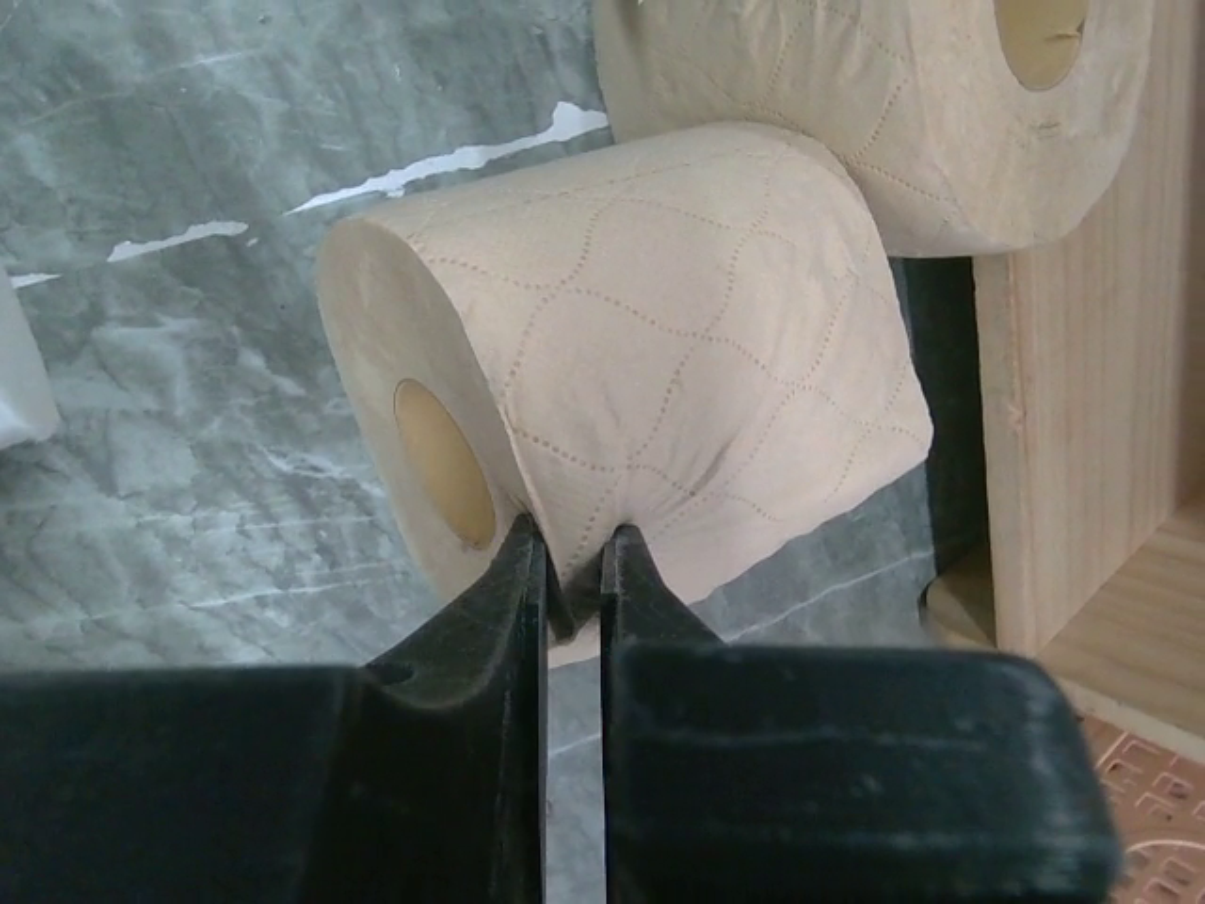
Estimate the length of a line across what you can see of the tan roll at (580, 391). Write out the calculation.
True span ≈ 12.5 cm
Edges: (369, 447), (896, 308)
Span in the image = √((896 − 369)² + (447 − 308)²) = 545 px
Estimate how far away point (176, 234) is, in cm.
17.3
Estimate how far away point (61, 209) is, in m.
0.160
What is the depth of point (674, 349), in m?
0.139
